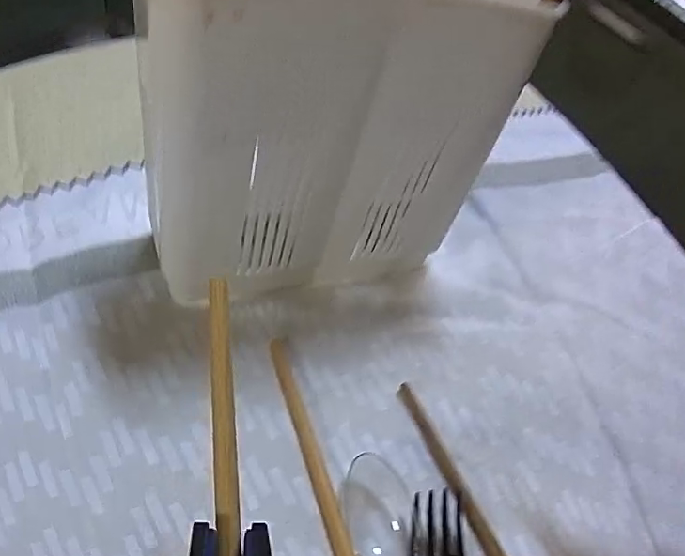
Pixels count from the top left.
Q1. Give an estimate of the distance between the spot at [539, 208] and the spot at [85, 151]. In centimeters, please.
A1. Approx. 27.9cm

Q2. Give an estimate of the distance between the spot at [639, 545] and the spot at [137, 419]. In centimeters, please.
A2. Approx. 24.4cm

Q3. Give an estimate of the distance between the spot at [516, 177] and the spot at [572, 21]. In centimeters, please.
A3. Approx. 55.8cm

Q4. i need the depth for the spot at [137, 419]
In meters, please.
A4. Approx. 0.216m

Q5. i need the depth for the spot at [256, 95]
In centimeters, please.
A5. Approx. 17.3cm

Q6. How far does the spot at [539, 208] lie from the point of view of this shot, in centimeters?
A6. Approx. 36.4cm

